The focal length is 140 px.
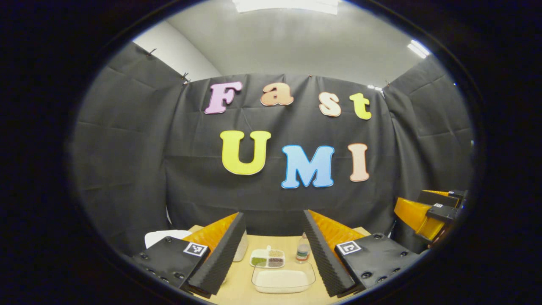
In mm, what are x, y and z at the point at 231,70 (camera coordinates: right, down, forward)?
(-869, -2092, 2306)

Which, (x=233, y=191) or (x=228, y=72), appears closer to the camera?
(x=233, y=191)

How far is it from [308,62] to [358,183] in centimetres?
245.1

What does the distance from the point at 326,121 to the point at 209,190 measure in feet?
3.538

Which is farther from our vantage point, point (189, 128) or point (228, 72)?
point (228, 72)

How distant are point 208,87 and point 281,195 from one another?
124.0 cm

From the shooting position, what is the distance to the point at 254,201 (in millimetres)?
916

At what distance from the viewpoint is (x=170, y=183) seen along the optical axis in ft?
2.935

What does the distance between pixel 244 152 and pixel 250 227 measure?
2.165ft

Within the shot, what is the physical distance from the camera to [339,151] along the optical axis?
922 mm

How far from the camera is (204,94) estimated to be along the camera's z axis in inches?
39.80

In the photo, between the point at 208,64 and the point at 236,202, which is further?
the point at 208,64

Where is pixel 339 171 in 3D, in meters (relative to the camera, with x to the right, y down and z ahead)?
(0.507, 0.134, 0.908)

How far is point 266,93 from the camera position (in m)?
1.000

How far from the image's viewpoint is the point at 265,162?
3.083 ft

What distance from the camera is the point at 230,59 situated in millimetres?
1948

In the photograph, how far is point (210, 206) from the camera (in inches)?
35.67
